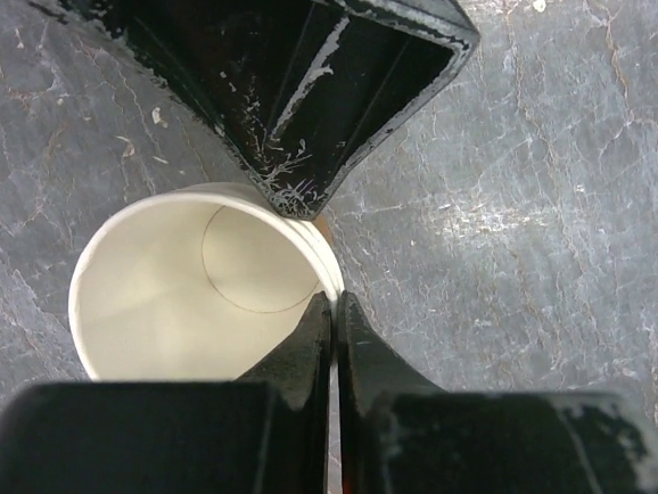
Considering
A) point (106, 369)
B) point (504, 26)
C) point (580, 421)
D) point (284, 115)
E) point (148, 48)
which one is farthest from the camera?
point (504, 26)

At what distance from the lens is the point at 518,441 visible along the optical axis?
1.24 inches

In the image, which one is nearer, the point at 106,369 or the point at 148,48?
the point at 148,48

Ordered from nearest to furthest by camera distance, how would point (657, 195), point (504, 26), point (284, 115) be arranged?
point (284, 115)
point (504, 26)
point (657, 195)

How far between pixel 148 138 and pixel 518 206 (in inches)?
8.14

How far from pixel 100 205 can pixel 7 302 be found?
91mm

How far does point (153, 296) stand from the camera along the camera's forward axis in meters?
0.174

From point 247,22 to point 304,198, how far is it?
55 millimetres

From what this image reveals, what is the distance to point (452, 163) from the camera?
24.0cm

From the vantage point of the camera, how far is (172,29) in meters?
0.085

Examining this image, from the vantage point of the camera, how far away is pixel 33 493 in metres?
0.030

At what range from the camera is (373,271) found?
10.27 inches

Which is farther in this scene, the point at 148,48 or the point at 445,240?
the point at 445,240

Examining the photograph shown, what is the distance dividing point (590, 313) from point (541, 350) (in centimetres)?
3.6

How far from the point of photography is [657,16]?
0.215 meters

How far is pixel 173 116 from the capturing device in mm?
239

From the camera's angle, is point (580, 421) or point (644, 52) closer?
point (580, 421)

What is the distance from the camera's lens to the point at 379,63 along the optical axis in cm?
9.3

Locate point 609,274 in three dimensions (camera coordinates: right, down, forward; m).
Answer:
(0.165, 0.016, 0.256)

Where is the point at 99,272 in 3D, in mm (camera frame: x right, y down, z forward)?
(-75, 8, 147)

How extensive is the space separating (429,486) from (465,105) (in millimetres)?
230

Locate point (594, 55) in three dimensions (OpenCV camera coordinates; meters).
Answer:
(0.136, -0.098, 0.221)

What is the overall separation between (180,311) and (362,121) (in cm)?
11.9
